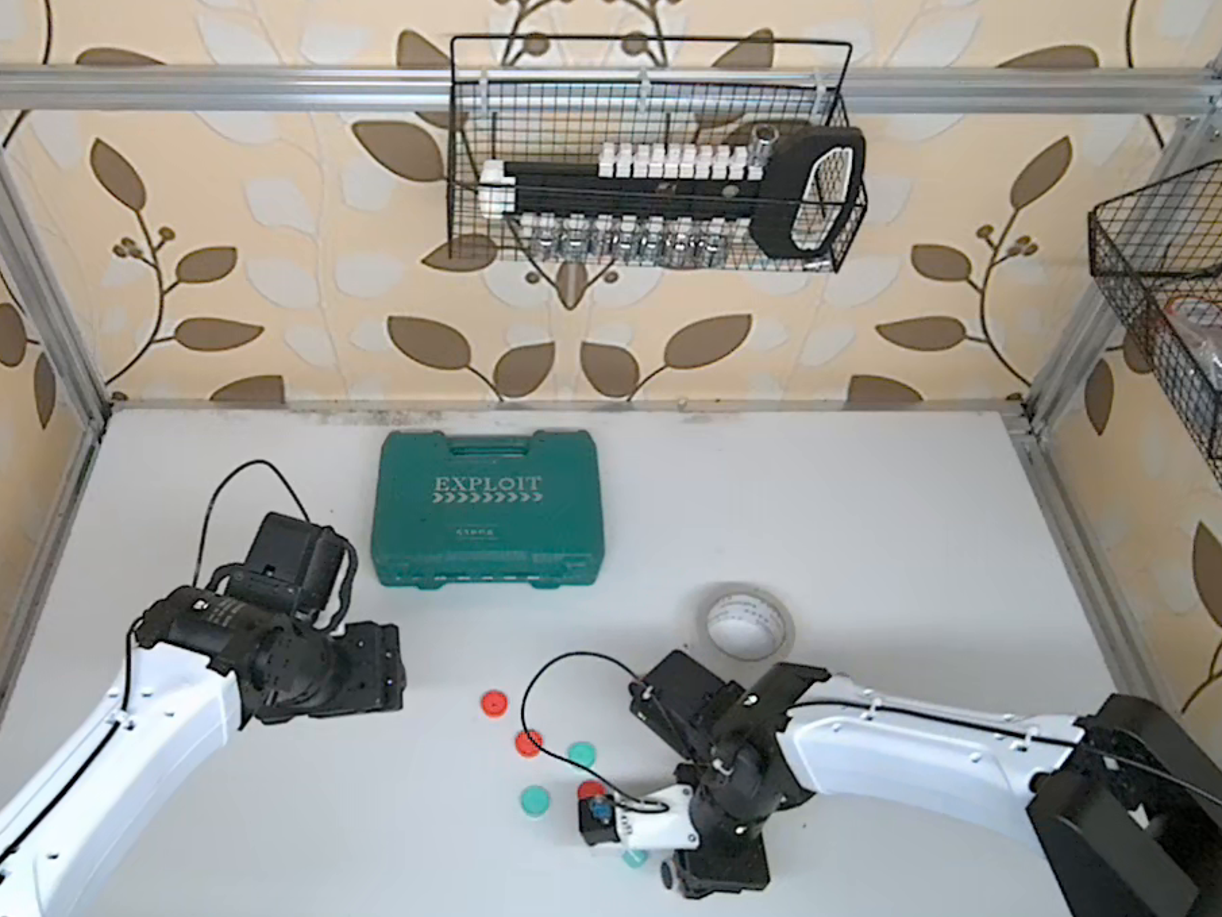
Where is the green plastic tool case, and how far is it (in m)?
(528, 511), 1.075 m
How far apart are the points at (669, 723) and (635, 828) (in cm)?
11.7
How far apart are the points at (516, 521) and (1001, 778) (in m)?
0.626
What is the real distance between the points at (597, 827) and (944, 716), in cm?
31.6
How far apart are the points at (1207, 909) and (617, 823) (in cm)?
40.4
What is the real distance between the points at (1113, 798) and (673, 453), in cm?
73.9
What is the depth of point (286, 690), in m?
0.621
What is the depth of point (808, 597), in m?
1.020
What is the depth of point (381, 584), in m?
1.057
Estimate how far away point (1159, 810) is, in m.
0.516
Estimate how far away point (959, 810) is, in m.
0.546
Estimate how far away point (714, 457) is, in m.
1.165
